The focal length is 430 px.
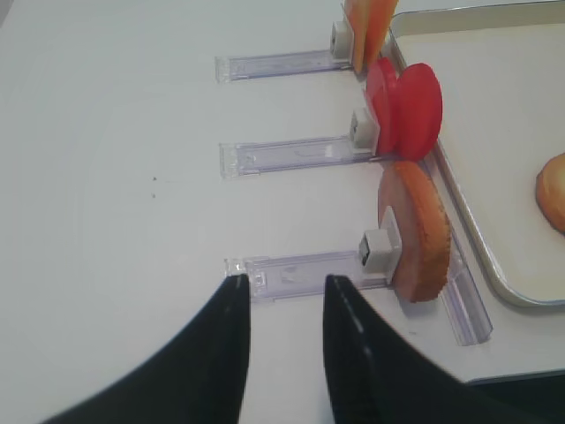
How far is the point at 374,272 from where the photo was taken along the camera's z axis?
332mm

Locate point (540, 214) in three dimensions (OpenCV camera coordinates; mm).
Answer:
(221, 19, 376)

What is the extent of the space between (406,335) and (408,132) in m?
0.164

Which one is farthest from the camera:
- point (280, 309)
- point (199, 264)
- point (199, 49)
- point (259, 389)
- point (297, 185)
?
point (199, 49)

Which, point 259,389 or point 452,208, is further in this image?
point 452,208

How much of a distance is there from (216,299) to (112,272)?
0.283 metres

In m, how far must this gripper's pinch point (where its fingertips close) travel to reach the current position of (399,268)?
0.200

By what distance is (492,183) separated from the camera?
0.396 m

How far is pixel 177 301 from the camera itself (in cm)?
33.5

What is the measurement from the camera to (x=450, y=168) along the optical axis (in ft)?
1.260

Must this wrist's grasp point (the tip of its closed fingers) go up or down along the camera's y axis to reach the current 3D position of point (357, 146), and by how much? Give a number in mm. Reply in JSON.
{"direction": "up", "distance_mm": 72}

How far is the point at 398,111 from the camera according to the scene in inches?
14.35

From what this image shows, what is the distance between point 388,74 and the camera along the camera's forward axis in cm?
37.0

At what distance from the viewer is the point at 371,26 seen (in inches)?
17.72

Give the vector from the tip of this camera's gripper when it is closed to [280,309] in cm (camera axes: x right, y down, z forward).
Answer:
(-0.4, 6.1, 20.8)

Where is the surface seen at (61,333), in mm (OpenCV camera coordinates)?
(-164, 104, 322)

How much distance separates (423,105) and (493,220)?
0.117 m

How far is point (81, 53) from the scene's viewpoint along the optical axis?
52.4 cm

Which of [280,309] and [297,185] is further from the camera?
[297,185]

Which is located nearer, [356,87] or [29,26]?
[356,87]

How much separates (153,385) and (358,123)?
346mm

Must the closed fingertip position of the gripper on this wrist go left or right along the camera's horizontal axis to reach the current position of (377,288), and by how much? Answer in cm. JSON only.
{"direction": "right", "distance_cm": 7.2}

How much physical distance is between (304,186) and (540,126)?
9.68 inches

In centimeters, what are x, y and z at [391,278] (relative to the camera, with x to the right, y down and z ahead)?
(8.0, 6.4, 32.1)

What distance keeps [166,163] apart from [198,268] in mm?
119

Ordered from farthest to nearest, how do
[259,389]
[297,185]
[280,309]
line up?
[297,185]
[280,309]
[259,389]

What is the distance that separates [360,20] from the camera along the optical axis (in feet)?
1.476
